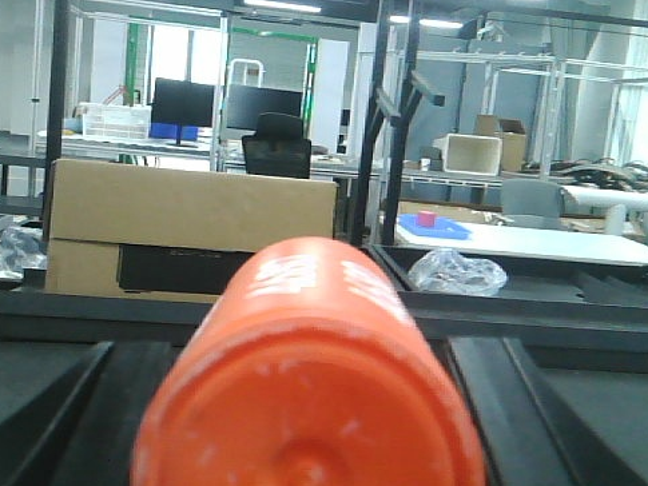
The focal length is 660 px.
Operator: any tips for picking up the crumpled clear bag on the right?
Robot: Pinch a loose fold gently and lift slowly, since it looks like thin, flexible plastic that could slip or snag.
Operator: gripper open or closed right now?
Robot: It looks open, with the fingers spread to either side of the orange object.
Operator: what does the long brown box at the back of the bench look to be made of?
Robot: Cardboard
Operator: Need to know the nearer one: the orange cylinder at (313,451) or the spot at (277,152).
Robot: the orange cylinder
